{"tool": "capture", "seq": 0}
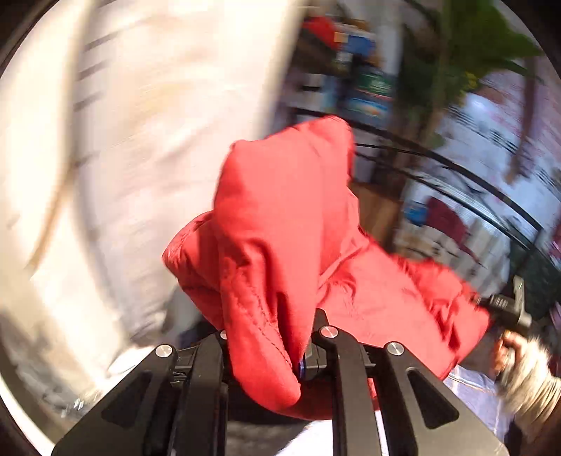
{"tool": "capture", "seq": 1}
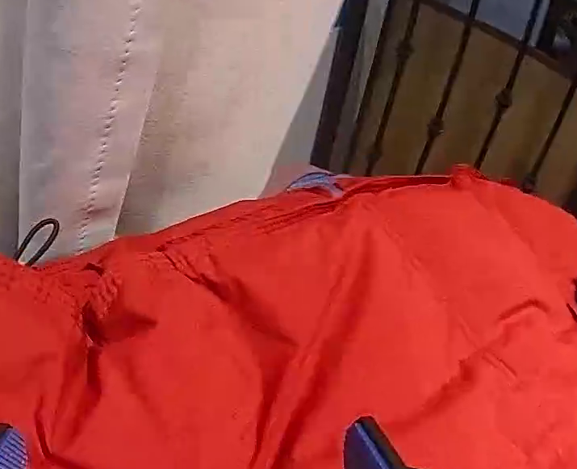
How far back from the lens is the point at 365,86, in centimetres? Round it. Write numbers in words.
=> One hundred seventeen centimetres
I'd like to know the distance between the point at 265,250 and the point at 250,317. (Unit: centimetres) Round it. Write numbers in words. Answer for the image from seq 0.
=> Three centimetres
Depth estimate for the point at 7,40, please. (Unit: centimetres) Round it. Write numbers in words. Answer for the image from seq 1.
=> Eighteen centimetres
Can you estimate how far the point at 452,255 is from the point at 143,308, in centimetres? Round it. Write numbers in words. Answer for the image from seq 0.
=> One hundred seventy centimetres
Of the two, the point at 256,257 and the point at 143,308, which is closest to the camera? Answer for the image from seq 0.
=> The point at 256,257
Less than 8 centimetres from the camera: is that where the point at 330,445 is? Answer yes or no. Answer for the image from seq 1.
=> No
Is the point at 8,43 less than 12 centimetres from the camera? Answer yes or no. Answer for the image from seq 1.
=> No
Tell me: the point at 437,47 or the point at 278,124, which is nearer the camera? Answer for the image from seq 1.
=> The point at 278,124
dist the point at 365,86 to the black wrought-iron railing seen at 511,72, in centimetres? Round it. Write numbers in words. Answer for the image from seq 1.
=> Thirty-seven centimetres
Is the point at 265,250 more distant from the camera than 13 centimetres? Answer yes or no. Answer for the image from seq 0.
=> No
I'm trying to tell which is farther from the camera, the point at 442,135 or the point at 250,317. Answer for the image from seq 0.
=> The point at 442,135
